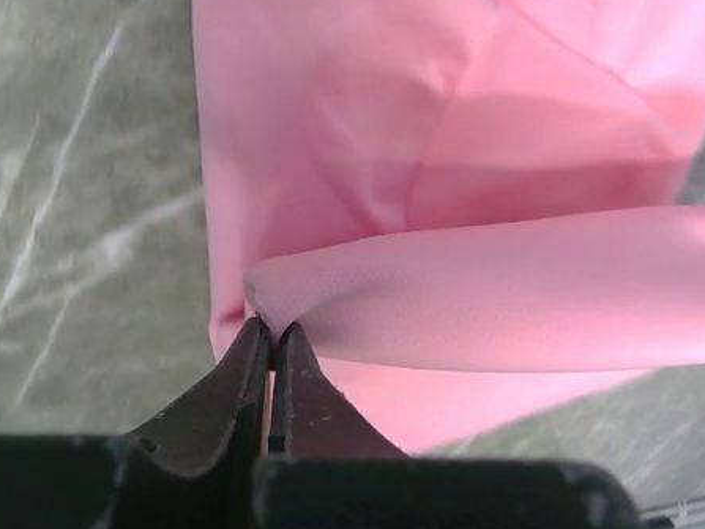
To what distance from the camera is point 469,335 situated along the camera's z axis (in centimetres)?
16.6

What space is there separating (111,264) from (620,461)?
43.9 centimetres

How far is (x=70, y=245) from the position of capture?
20.2 cm

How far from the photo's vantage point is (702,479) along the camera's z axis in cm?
60.3

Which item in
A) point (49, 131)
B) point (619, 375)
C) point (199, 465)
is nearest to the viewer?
point (199, 465)

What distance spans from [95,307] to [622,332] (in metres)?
0.175

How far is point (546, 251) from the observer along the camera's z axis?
0.593ft

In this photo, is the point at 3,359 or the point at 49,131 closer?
the point at 49,131

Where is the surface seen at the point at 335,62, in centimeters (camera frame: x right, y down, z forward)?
(-0.6, -6.5, 20.0)

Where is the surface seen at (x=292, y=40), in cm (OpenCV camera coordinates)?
(-1.9, -6.9, 19.0)

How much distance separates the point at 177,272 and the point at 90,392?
0.214 ft

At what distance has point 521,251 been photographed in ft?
0.583

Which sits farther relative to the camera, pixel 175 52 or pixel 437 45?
pixel 437 45

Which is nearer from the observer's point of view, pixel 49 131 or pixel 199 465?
pixel 199 465

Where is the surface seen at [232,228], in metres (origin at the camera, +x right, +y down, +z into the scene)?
(-0.043, -0.013, 0.217)

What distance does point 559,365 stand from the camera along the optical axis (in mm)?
181

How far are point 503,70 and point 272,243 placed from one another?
106 millimetres

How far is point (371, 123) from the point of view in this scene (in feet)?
0.712

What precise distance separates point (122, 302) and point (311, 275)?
10.5 centimetres

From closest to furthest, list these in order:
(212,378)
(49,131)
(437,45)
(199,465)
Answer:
(199,465) → (212,378) → (49,131) → (437,45)

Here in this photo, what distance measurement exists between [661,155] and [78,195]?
248 millimetres

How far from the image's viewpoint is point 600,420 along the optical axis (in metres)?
0.440

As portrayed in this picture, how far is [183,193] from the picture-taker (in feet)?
0.683
